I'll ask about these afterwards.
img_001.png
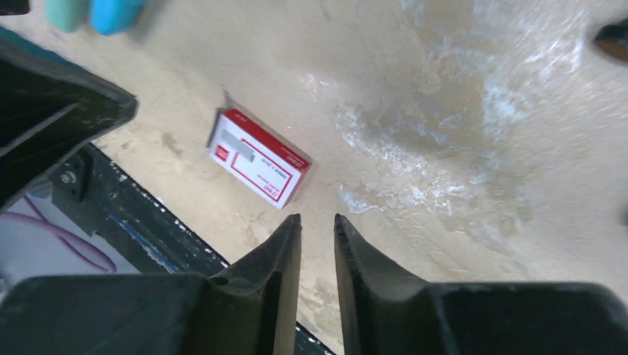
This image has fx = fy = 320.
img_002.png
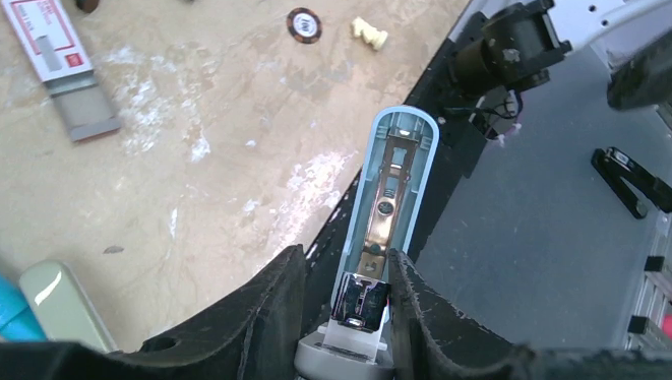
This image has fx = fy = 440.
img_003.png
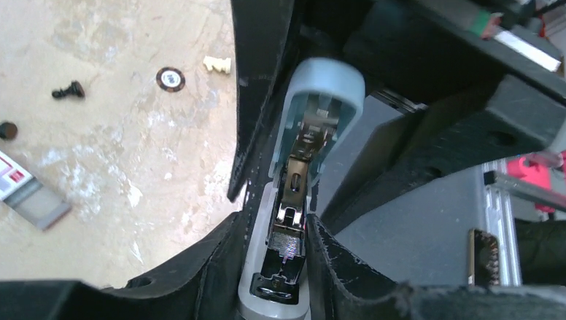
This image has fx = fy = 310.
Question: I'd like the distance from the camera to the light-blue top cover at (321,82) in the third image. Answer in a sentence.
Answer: The camera is separated from the light-blue top cover at (321,82) in the third image by 11.2 cm.

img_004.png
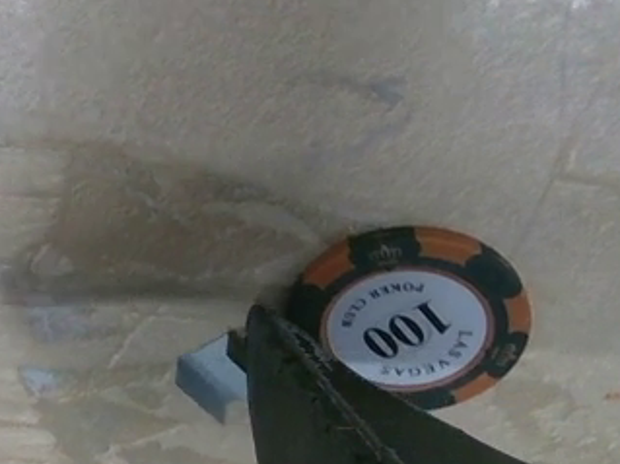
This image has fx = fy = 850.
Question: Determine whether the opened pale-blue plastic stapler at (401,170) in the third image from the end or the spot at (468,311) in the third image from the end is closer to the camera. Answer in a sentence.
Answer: Comparing the opened pale-blue plastic stapler at (401,170) in the third image from the end and the spot at (468,311) in the third image from the end, the smaller distance from the camera belongs to the opened pale-blue plastic stapler at (401,170) in the third image from the end.

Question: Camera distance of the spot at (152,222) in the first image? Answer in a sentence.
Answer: The camera sees the spot at (152,222) in the first image at a depth of 32.0 cm.

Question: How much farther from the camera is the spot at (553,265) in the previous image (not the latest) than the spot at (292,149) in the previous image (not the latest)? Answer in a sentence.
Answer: Taking the spot at (292,149) in the previous image (not the latest) as the reference, the spot at (553,265) in the previous image (not the latest) is farther away by 67.5 cm.

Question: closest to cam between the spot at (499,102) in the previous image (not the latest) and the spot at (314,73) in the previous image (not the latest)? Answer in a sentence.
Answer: Comparing the spot at (499,102) in the previous image (not the latest) and the spot at (314,73) in the previous image (not the latest), the smaller distance from the camera belongs to the spot at (499,102) in the previous image (not the latest).

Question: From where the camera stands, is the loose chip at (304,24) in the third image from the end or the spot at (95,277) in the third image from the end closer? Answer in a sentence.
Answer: The loose chip at (304,24) in the third image from the end and the spot at (95,277) in the third image from the end differ in depth, and the closer of them is the spot at (95,277) in the third image from the end.

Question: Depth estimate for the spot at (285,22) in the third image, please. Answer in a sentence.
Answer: In camera coordinates, the spot at (285,22) in the third image has a depth of 9.3 cm.

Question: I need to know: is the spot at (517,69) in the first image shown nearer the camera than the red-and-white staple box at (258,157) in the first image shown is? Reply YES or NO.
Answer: YES

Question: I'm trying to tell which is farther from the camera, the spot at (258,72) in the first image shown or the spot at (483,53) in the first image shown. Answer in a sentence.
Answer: For the spot at (258,72) in the first image shown versus the spot at (483,53) in the first image shown, the deeper object is the spot at (258,72) in the first image shown.

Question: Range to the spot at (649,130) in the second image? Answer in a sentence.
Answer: From the look of it, the spot at (649,130) in the second image is 75.1 cm from the camera.

